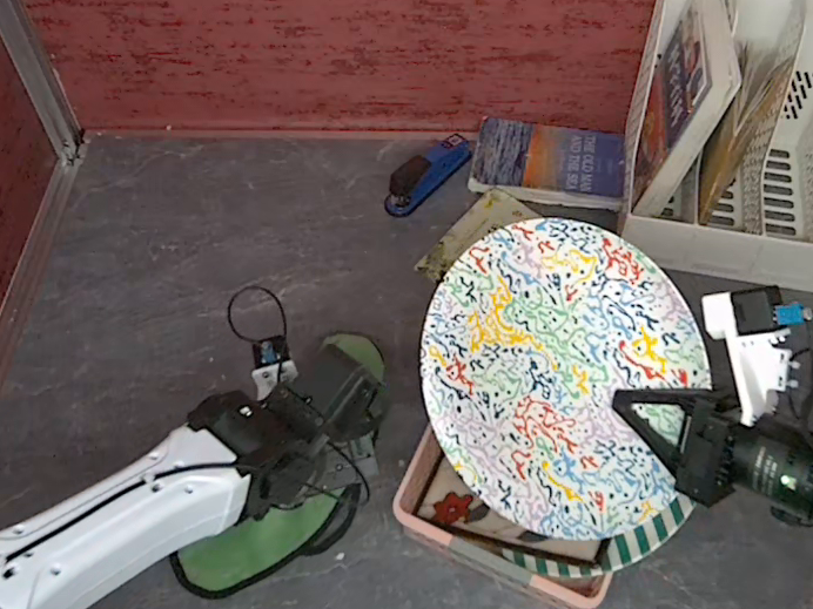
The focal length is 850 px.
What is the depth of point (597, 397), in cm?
66.4
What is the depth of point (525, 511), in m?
0.693
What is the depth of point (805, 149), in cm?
119.1
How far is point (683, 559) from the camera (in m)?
0.863
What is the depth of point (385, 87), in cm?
120.7
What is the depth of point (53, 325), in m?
1.040
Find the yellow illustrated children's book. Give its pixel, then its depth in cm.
(758, 99), 96.3 cm
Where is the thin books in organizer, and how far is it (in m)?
(699, 68), 0.976 m
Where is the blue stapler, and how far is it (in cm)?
(423, 176), 113.6 cm
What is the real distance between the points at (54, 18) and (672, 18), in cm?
80.5
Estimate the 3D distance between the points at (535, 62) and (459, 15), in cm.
13.3
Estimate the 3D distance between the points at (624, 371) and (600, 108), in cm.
65.2
